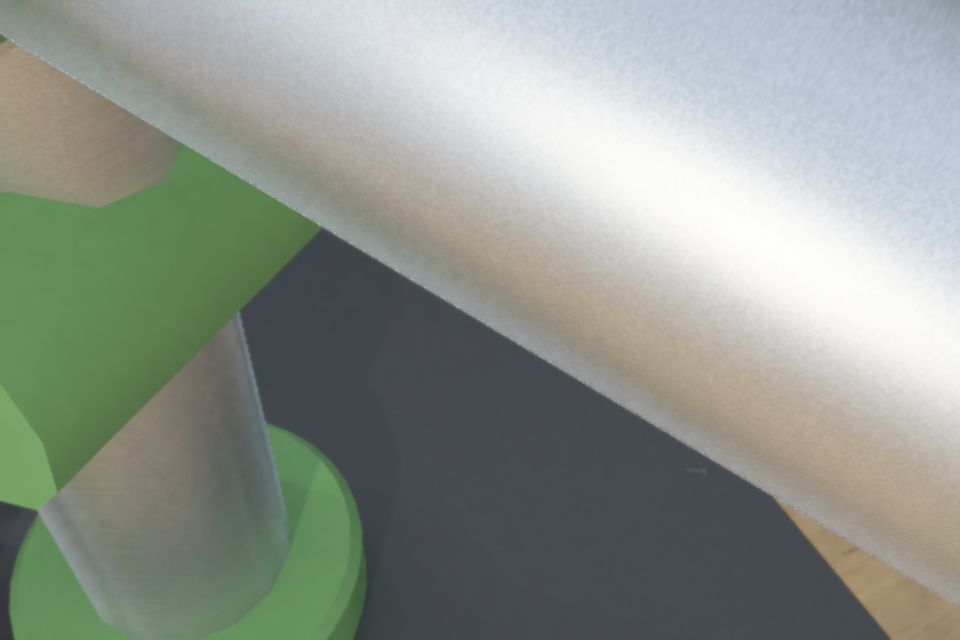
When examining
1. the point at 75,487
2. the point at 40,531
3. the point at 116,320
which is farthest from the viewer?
the point at 40,531

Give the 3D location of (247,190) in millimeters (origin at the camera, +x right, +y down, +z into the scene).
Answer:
(-56, -31, 228)

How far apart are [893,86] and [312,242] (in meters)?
0.447

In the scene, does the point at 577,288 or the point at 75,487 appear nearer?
the point at 577,288

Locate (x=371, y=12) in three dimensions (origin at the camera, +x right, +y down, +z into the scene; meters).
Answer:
(-0.012, -0.035, 0.109)

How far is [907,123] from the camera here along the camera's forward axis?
10.1 cm

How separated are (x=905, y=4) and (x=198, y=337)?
17.7cm

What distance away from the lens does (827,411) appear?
0.110 metres

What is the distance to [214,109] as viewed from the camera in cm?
12.5

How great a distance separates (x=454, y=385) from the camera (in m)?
0.459

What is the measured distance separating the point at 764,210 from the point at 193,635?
288 mm

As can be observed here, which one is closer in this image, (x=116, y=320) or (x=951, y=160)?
(x=951, y=160)

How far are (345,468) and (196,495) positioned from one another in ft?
0.483

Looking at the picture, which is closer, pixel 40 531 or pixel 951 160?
pixel 951 160

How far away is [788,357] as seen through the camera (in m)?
0.109

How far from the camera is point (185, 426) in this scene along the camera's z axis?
26.1cm

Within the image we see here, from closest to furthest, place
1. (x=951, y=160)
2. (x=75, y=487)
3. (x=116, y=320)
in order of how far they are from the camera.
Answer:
(x=951, y=160), (x=116, y=320), (x=75, y=487)

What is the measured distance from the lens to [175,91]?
0.127 metres

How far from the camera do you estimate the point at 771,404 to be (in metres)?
0.112

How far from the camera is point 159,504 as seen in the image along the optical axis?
27.4 cm

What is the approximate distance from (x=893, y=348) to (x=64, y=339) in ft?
0.510

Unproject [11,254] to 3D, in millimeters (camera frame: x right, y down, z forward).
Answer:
(-90, -13, 184)

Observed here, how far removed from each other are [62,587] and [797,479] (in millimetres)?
305
